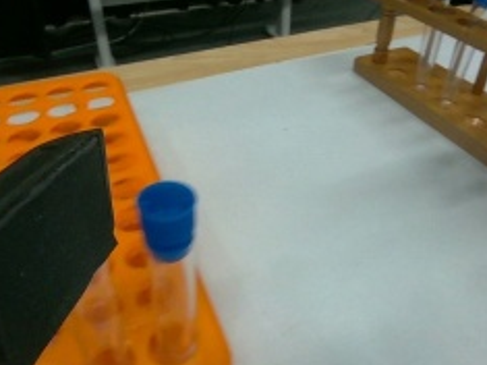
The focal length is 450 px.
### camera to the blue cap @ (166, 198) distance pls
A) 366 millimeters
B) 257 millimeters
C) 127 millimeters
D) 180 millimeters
C

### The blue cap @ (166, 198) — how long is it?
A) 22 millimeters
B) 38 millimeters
A

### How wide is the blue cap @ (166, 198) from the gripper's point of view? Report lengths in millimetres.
14 millimeters

